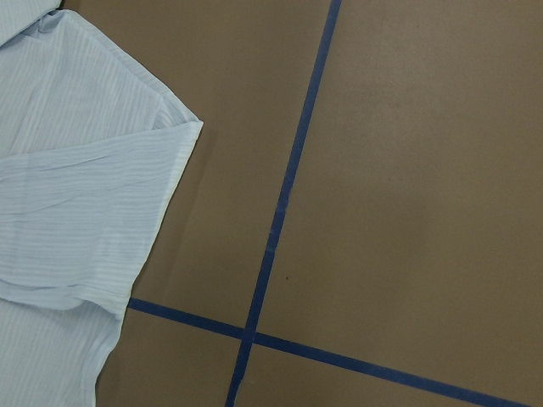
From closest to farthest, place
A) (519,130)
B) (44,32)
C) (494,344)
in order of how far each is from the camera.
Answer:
(494,344) < (519,130) < (44,32)

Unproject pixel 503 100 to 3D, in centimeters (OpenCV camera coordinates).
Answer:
(21.5, -9.5, 36.4)

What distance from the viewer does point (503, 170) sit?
13.94 inches

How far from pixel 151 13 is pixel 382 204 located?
0.30 metres

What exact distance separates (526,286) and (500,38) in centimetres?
23.2

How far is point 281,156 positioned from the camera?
0.37 m

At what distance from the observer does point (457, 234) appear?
1.141 ft

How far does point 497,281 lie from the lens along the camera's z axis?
13.34 inches

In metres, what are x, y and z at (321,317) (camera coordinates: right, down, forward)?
(0.043, 0.101, 0.345)

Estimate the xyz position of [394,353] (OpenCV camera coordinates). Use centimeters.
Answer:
(10.5, 12.9, 33.6)

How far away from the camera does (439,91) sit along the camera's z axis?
370 millimetres

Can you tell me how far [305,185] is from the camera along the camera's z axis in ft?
1.20

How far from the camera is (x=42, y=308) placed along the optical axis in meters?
0.36

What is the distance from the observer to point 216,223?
36.6 cm

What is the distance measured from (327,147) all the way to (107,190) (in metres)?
0.21

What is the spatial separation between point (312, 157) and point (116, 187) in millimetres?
190

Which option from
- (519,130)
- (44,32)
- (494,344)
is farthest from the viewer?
(44,32)

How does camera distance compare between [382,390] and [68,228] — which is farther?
[68,228]

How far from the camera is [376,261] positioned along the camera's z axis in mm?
349

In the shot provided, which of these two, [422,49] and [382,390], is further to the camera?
[422,49]

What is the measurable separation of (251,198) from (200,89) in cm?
12.2

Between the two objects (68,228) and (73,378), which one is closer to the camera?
(73,378)

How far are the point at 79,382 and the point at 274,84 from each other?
1.077 feet
